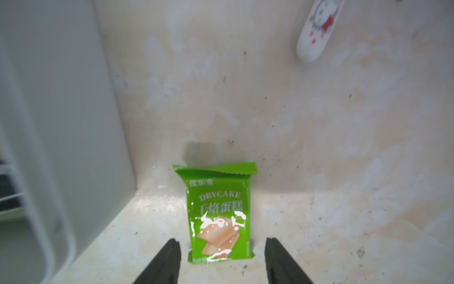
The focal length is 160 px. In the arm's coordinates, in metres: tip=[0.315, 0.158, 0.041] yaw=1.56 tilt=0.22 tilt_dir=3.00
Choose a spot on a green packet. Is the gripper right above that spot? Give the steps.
Green packet: pixel (218, 191)
Spot straight below the gripper: (224, 223)
Gap right in the picture ~ -0.004 m
Gap up in the picture ~ 0.021 m
Picture right, in the arm's axes = (cos(yaw), sin(yaw)) = (cos(1.56), sin(1.56)) = (0.011, 1.000)
Picture up, in the arm's axes = (-sin(yaw), cos(yaw)) = (-1.000, 0.011)
Move = gap right * picture right + gap up * picture up = -0.004 * (0.011, 1.000) + 0.021 * (-1.000, 0.011) = (-0.021, -0.004) m
Goal = tip + move = (0.315, 0.158) + (-0.021, -0.004) = (0.294, 0.154) m
Distance to move = sqrt((-0.021)**2 + (-0.004)**2) = 0.021 m
Lined up (within 0.02 m)? 0.021 >= 0.02, so no
